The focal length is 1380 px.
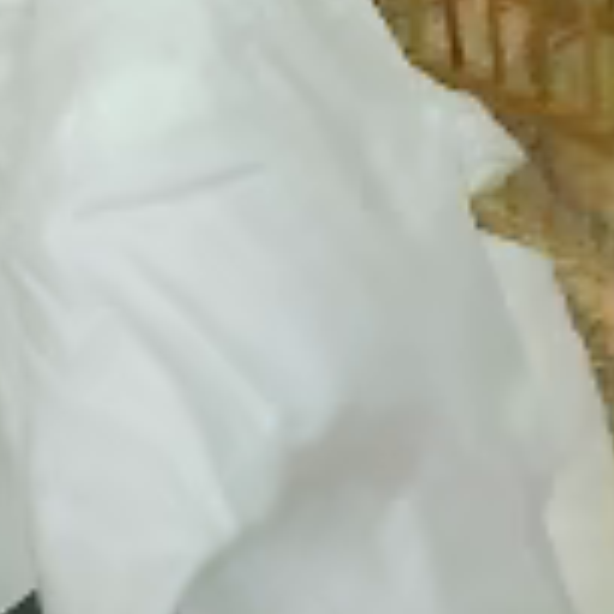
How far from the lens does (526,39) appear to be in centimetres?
110.1

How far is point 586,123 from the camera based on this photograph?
39.34 inches

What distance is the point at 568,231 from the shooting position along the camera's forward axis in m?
0.912

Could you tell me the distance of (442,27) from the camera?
114.0 cm

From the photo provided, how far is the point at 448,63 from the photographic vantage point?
1.099 meters

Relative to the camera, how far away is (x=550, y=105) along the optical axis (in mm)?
1027

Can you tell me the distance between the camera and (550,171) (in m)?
0.965

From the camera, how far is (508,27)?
112.2 cm
